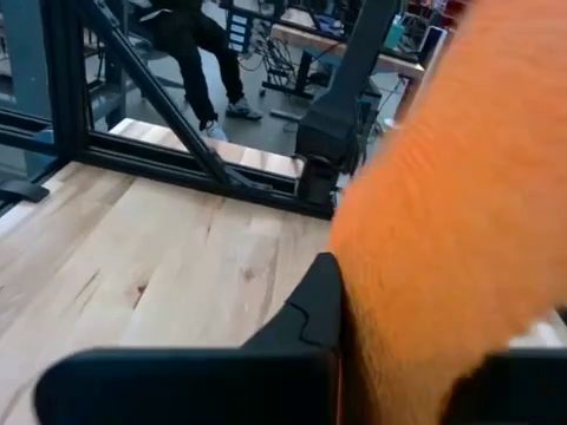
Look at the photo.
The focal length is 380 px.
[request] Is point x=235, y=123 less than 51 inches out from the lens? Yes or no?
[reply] No
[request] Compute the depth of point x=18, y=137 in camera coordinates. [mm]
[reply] 558 millimeters
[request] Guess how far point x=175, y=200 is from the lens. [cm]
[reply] 54.5 centimeters
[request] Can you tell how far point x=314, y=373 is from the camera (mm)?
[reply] 33 millimeters
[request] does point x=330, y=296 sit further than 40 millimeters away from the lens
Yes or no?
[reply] Yes
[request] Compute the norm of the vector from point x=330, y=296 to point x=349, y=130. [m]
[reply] 0.445 meters
